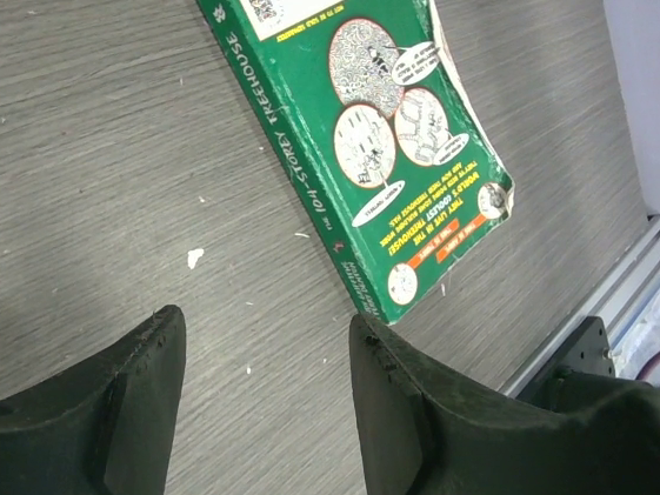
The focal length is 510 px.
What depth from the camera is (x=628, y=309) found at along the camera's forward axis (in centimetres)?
54.0

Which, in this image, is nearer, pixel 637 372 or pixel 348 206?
pixel 348 206

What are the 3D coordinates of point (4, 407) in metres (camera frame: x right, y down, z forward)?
(-0.050, 0.024, 0.071)

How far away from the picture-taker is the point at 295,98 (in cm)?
24.7

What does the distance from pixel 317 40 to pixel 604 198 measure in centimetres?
37.8

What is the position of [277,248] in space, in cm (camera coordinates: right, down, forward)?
(-2.8, 0.1, 26.2)

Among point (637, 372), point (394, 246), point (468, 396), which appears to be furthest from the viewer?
point (637, 372)

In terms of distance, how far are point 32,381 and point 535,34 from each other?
1.475 feet

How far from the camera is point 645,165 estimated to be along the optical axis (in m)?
0.589

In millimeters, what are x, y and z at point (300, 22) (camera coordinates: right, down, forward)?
(-15, -109, 249)

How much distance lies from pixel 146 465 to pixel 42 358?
4.59 inches

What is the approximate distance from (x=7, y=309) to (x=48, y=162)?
0.060 metres

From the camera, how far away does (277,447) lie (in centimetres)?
25.6

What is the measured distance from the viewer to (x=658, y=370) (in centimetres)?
56.7

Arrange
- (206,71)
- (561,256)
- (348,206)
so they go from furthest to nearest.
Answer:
1. (561,256)
2. (348,206)
3. (206,71)

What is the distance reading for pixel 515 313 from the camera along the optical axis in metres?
0.408

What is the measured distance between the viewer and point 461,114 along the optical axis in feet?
1.050

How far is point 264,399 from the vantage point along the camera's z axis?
25.3cm

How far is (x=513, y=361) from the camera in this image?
40.2 cm

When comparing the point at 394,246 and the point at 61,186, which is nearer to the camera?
the point at 61,186

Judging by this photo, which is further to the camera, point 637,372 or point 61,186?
point 637,372

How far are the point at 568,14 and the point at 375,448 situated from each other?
0.495m

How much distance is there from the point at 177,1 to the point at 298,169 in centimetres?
9.7
